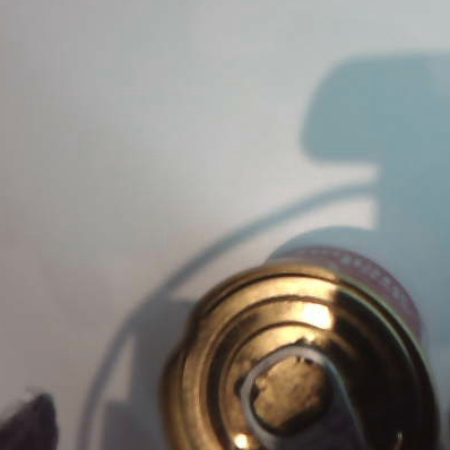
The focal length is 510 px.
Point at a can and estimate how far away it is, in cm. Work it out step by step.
Location: (299, 368)
Edges: (171, 356), (424, 356)
Apparent span = 424 − 171 = 253 px
True span ≈ 4.9 cm
Distance from the camera = focal length × true span / apparent span = 510 × 4.9 / 253 = 9.9 cm
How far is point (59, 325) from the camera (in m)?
0.15
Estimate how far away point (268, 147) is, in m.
0.14
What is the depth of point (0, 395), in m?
0.15
